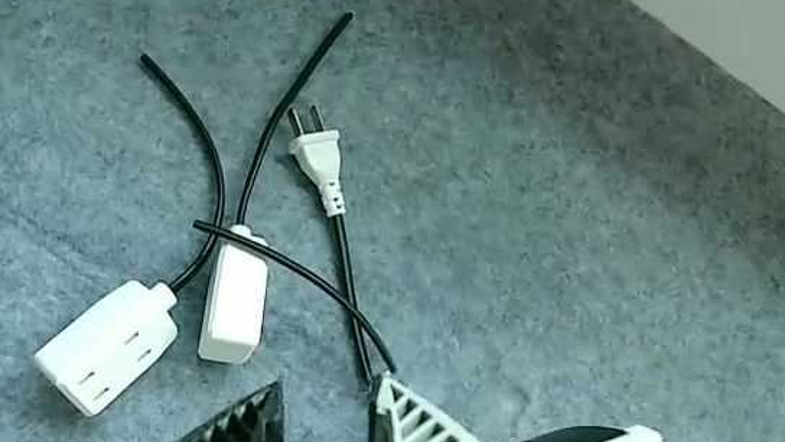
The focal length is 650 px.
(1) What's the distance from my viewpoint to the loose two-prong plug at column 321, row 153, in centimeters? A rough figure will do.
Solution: 30 centimeters
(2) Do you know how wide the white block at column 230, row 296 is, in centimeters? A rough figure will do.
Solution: 2 centimeters
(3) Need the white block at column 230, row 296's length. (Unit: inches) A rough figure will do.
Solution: 2 inches
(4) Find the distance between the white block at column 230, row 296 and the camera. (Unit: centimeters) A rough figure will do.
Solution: 26 centimeters
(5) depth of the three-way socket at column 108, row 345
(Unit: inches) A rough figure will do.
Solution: 10 inches
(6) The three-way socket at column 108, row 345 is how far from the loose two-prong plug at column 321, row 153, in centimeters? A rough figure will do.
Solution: 13 centimeters
